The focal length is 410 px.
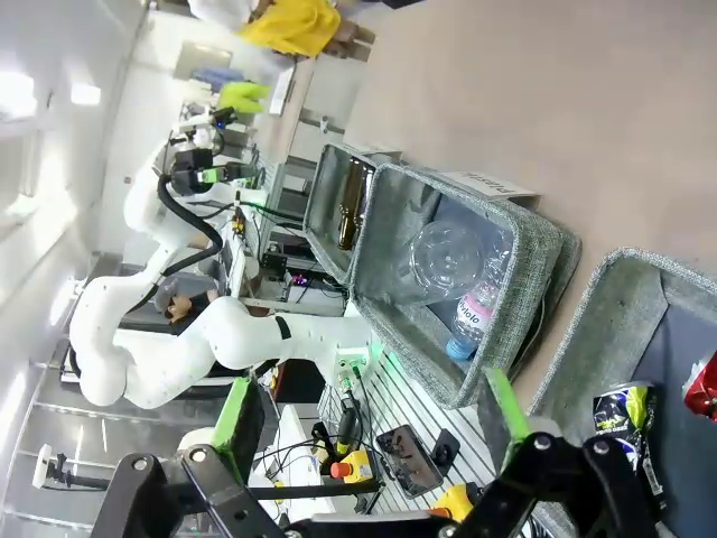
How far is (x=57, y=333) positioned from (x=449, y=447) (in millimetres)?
3924

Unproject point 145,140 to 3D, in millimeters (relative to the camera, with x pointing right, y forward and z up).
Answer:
(-2702, 4472, 1732)

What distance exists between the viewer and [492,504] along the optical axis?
7.9 centimetres

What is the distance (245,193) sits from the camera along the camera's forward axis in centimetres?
232.8

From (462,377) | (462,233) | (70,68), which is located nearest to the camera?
(462,377)

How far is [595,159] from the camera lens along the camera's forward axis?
36.9 cm

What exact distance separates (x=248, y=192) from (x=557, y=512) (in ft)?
7.608

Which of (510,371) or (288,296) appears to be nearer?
(510,371)

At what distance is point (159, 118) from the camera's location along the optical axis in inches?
175.51

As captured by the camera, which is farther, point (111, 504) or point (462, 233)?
point (462, 233)

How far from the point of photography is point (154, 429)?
9.145ft

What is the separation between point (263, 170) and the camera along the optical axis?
2.468 metres

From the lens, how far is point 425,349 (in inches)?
20.86

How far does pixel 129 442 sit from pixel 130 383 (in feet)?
7.838

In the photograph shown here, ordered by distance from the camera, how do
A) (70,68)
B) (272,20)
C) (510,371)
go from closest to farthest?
(510,371) < (272,20) < (70,68)

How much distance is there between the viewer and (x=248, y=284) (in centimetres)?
244.0

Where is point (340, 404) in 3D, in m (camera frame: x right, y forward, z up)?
(-0.051, 1.063, -0.341)

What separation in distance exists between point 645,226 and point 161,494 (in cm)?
40.4

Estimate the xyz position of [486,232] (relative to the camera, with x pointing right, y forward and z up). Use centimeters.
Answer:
(16.2, 49.6, 5.7)

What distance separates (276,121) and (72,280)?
2.903 m

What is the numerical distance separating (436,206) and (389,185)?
0.079 meters

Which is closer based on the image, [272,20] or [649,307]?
[649,307]

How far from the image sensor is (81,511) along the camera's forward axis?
1.935 meters
